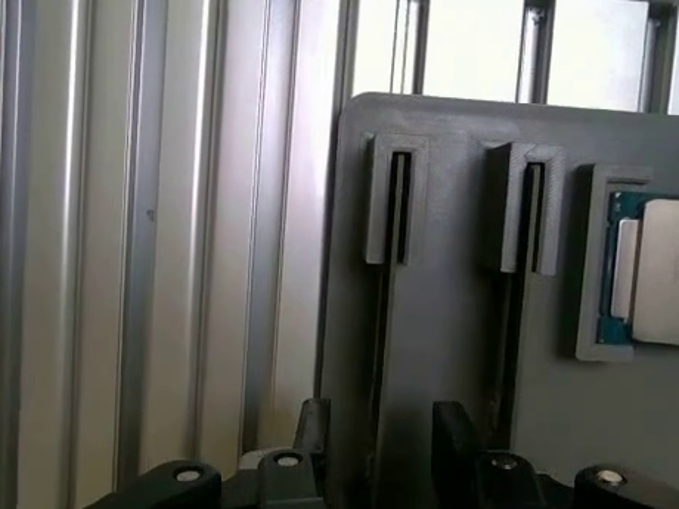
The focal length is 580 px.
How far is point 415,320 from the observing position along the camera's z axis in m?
0.180

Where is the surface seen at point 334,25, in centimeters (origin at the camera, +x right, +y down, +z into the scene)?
(-0.2, -7.1, 18.1)

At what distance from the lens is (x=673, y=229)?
0.542 feet

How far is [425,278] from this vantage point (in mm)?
179

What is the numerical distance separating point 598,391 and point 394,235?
8.7 cm

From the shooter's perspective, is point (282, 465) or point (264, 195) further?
point (264, 195)

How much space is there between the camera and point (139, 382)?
0.189 meters

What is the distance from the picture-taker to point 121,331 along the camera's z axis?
185mm

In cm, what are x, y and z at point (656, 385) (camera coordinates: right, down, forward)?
(10.0, 4.1, 18.3)

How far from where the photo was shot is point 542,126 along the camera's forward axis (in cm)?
17.6

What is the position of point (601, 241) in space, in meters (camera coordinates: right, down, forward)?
(0.076, -0.004, 0.168)

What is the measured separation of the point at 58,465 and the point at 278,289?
3.61 inches

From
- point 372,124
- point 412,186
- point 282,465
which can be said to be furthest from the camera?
point 372,124

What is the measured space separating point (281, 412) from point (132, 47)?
124 mm

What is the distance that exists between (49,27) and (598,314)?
0.188 m

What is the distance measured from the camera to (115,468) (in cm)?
18.8

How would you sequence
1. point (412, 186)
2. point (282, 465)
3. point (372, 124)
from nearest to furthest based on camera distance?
point (282, 465) < point (412, 186) < point (372, 124)

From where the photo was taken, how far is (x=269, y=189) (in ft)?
0.608

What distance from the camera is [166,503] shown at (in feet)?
0.302

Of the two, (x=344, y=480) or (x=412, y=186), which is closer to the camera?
(x=412, y=186)

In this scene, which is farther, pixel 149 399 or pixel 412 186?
pixel 149 399
